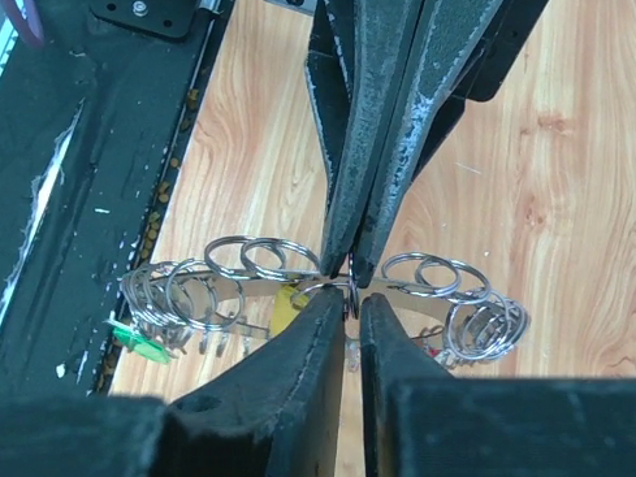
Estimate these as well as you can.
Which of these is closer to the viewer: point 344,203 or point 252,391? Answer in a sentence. That's point 252,391.
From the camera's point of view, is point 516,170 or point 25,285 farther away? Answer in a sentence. Point 516,170 is the more distant one.
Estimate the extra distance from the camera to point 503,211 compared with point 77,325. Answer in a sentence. Point 503,211 sits 0.068 meters further back.
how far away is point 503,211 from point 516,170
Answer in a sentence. It's about 0.039 meters.
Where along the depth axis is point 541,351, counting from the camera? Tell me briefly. 0.412 meters.
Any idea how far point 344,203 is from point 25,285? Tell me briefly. Around 0.315 meters.
